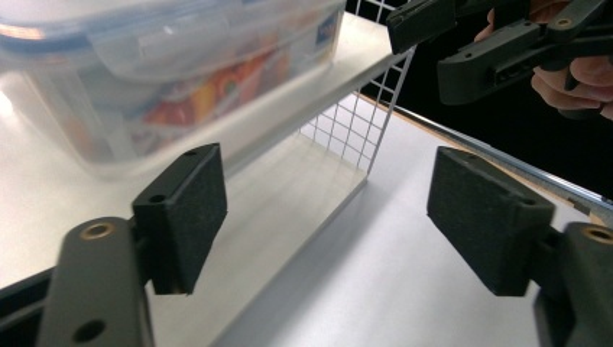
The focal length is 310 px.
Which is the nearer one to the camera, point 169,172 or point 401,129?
point 169,172

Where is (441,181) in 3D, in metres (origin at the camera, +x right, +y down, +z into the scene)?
(0.044, 0.003, 0.103)

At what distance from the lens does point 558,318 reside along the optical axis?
6.8 cm

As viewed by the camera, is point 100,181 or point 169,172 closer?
point 169,172

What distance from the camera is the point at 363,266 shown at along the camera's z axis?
1.143ft

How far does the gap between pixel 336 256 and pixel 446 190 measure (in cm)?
26.7

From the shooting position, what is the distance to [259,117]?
182 millimetres

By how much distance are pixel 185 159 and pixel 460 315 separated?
337 mm

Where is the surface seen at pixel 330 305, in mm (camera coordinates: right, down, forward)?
(24, 133, 315)

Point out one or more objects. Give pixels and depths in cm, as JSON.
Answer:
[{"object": "large box", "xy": [146, 74], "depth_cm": 12.0}]

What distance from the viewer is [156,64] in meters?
0.120

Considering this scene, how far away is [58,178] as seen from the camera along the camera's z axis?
5.41 inches

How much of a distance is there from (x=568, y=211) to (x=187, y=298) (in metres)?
0.507

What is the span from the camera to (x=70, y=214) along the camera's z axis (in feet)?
0.414

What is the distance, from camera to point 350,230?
37.9cm

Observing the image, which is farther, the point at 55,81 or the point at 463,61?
the point at 463,61

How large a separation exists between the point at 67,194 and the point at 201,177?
0.085m

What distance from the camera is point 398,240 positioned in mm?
377
